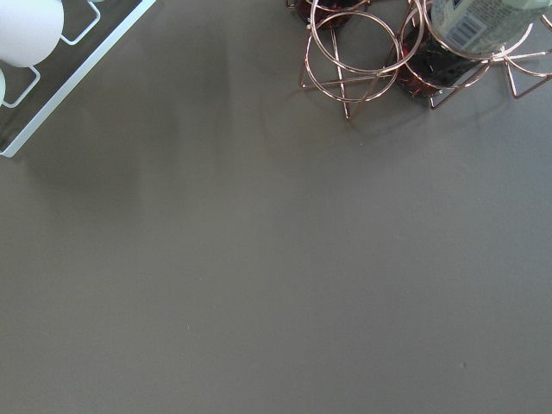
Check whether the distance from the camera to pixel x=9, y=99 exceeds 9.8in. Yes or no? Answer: Yes.
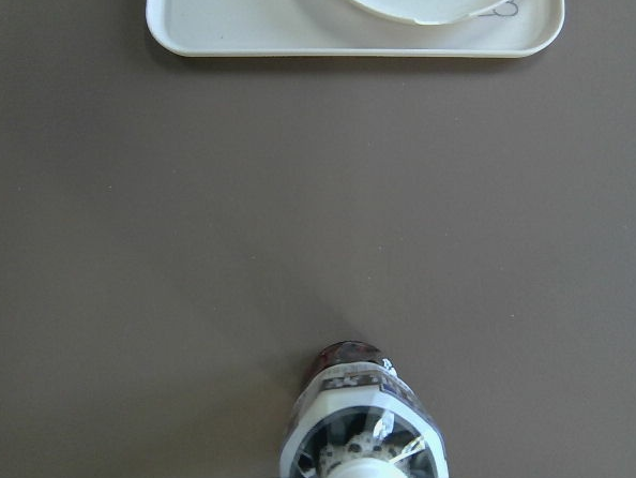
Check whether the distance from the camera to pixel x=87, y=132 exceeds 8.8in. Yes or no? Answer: Yes.
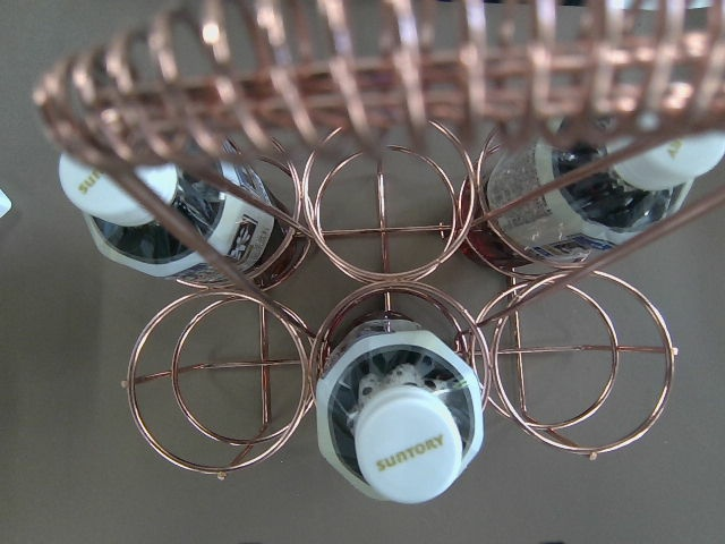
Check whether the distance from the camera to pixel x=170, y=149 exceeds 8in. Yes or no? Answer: No.
